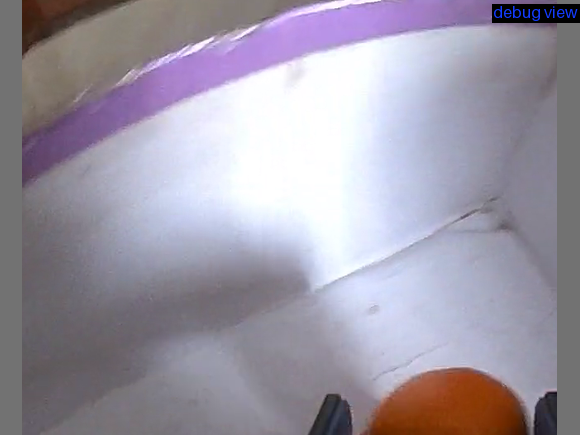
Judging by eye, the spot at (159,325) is 17.4 cm from the camera.
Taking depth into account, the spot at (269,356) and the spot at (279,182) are 7.1 cm apart.
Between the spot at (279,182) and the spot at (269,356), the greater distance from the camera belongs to the spot at (269,356).
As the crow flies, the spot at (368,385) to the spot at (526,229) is 9.2 cm.
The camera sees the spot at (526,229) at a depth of 19.6 cm.
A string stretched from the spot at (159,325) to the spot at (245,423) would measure 4.7 cm.
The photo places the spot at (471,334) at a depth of 18.5 cm.
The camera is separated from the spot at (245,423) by 17.6 cm.
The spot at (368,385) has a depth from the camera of 17.9 cm.
